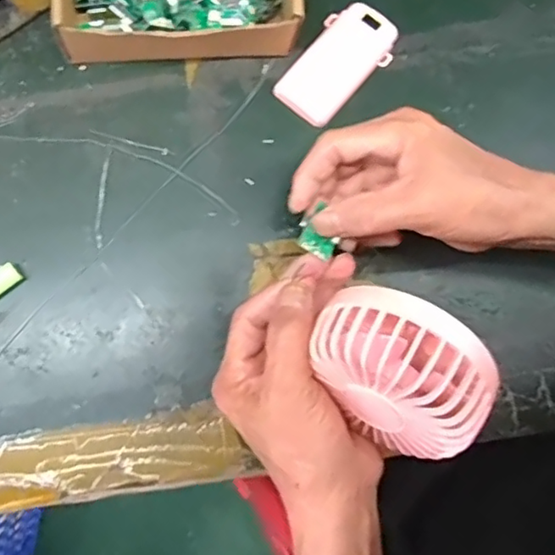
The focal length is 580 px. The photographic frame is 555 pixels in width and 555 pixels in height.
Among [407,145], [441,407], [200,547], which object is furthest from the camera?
[200,547]

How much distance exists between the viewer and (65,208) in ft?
1.23

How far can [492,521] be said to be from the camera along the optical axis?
1.511 feet

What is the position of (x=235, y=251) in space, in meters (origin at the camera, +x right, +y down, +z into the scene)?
(-0.029, -0.019, 0.390)

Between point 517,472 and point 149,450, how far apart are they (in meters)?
0.27

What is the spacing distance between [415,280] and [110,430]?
220mm

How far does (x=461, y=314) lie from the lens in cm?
40.8

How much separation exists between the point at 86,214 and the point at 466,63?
0.963 feet

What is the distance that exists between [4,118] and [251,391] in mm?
252

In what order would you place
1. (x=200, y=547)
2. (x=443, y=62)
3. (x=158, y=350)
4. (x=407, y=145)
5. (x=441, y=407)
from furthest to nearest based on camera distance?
(x=200, y=547)
(x=443, y=62)
(x=158, y=350)
(x=407, y=145)
(x=441, y=407)

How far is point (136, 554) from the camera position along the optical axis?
3.270ft

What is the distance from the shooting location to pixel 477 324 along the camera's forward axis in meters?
0.41

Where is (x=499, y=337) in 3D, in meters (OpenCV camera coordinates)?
(0.140, 0.036, 0.408)

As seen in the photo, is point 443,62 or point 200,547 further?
point 200,547

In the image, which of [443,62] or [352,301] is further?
[443,62]

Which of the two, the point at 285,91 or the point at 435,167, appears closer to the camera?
the point at 435,167

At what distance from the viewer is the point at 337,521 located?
301 mm

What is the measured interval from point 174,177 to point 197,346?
11.4 cm

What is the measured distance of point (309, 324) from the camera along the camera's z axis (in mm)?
311

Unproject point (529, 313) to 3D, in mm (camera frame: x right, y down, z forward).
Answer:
(161, 20, 414)

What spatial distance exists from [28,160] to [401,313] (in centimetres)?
26.2

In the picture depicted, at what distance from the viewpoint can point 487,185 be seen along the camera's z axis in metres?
0.31

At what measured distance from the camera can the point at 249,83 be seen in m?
0.41
